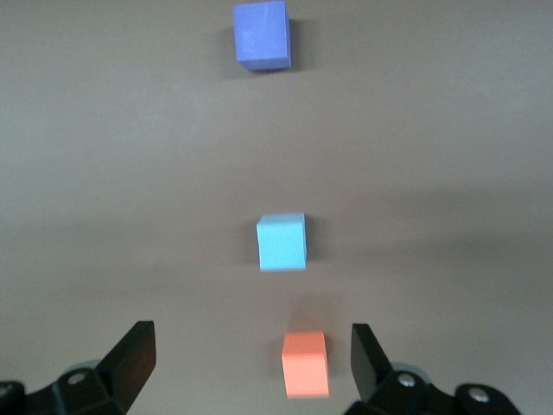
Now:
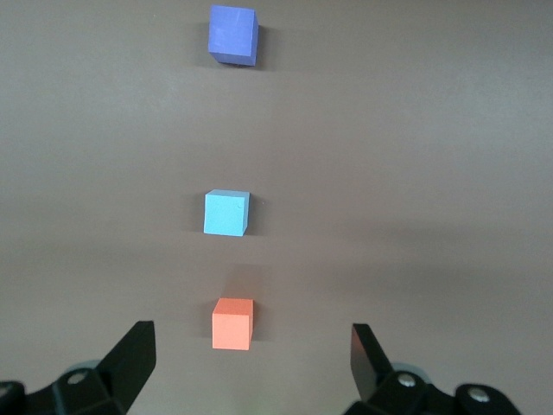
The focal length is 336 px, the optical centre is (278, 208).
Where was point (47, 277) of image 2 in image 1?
[102, 329]
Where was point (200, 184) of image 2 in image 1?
[248, 211]
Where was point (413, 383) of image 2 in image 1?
on the gripper
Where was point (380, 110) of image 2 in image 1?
[449, 93]
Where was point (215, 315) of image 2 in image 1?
[285, 355]
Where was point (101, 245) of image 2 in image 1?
[151, 291]
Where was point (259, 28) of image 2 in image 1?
[290, 22]
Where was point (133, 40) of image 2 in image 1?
[152, 63]
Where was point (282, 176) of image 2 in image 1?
[339, 189]
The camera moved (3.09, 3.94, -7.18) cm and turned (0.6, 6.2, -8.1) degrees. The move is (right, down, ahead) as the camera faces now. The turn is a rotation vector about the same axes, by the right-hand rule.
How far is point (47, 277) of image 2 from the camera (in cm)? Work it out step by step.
Same point in image 1: (102, 329)
Lens distortion: small
Without the rotation = (102, 329) rotated by (-0.6, -6.2, 8.1) degrees = (35, 311)
Shift in y = 311 - 277 = 34 px
Pixels from centre = 311 - 208 = 103 px
Depth = (focal length * move down - pixels from centre * move ahead) / shift = (336 * 3.94 - 103 * (-7.18)) / 34 = (1323.84 - (-739.54)) / 34 = 2063.38 / 34 = 60.7 cm
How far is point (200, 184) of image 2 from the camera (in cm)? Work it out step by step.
Same point in image 1: (248, 211)
Lens distortion: small
Without the rotation = (248, 211) rotated by (-0.6, -6.2, 8.1) degrees = (211, 208)
Shift in y = 208 - 184 = 24 px
Pixels from centre = 208 - 208 = 0 px
Depth = (focal length * move down - pixels from centre * move ahead) / shift = (336 * 3.94 - 0 * (-7.18)) / 24 = (1323.84 - 0) / 24 = 1323.84 / 24 = 55.2 cm
